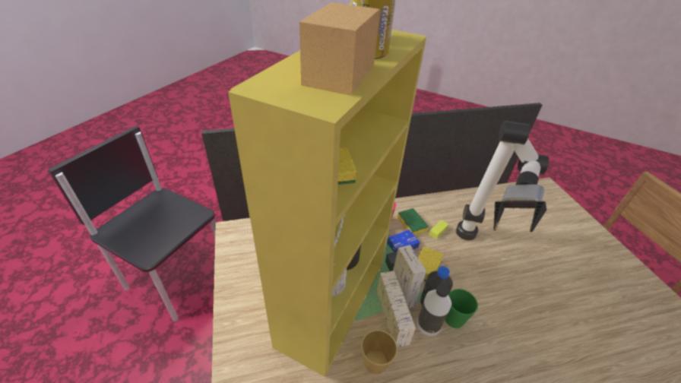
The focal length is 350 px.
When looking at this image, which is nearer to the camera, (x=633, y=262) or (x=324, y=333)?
(x=324, y=333)

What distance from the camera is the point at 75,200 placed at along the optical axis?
1.56 m

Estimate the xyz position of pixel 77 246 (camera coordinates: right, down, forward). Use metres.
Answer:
(-1.645, 0.344, 2.213)

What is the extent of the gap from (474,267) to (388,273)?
1.080 ft

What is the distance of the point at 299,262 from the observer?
0.61 m

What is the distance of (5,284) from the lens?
78.33 inches

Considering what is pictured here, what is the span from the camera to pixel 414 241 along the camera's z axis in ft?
3.83

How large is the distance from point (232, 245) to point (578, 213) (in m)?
1.28

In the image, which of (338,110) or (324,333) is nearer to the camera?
(338,110)

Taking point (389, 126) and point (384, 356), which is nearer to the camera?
point (389, 126)

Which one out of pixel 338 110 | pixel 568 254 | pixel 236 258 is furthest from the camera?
pixel 568 254

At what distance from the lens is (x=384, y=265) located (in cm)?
112.3

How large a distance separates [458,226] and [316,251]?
0.79m

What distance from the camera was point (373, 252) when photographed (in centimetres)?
92.1

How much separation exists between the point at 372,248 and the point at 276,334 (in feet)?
1.04

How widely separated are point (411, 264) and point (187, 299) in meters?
1.53

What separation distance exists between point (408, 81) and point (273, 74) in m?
0.32

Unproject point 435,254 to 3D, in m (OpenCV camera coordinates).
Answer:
(0.301, 0.198, 1.118)

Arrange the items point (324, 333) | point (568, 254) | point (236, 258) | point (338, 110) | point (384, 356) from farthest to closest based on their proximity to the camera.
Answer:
point (568, 254)
point (236, 258)
point (384, 356)
point (324, 333)
point (338, 110)

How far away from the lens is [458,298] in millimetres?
980

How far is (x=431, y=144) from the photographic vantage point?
59.56 inches

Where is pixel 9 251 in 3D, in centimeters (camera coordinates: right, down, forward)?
(-201.8, 36.8, 215.9)

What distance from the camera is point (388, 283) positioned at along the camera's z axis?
3.167 ft
